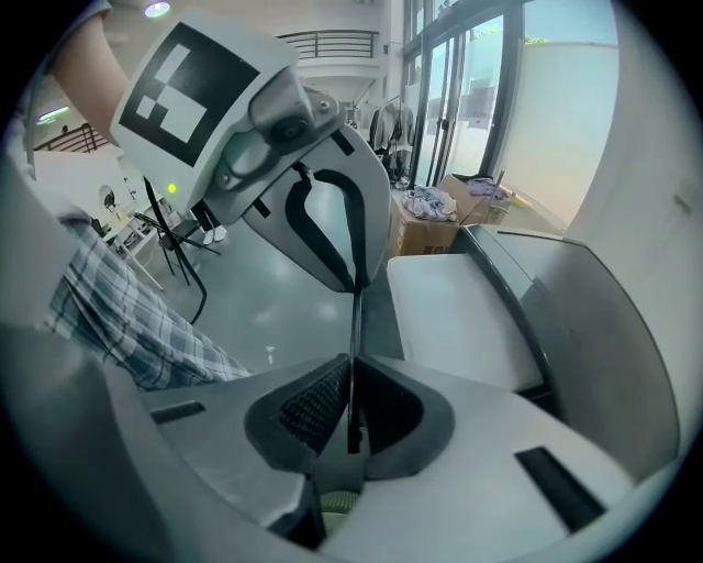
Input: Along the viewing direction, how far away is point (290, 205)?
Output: roughly 10.9 cm
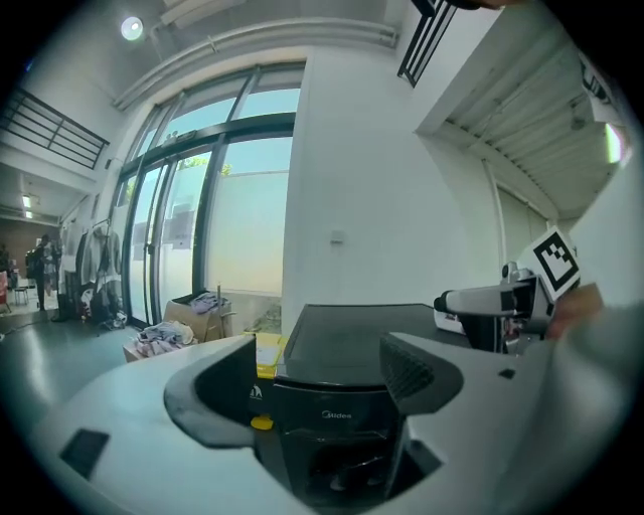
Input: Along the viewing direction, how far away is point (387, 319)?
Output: roughly 46.8 cm
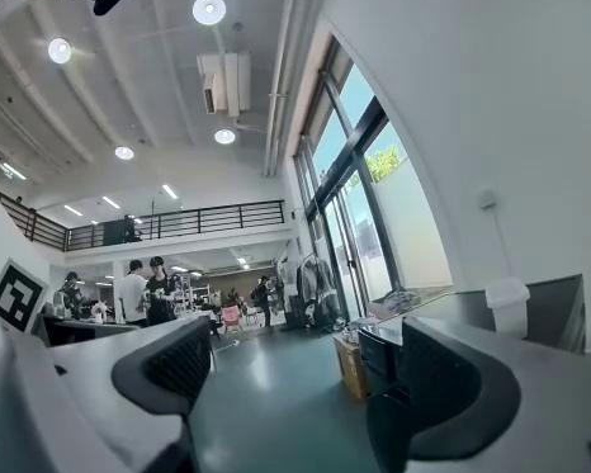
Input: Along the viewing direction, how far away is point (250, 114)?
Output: roughly 440.1 cm
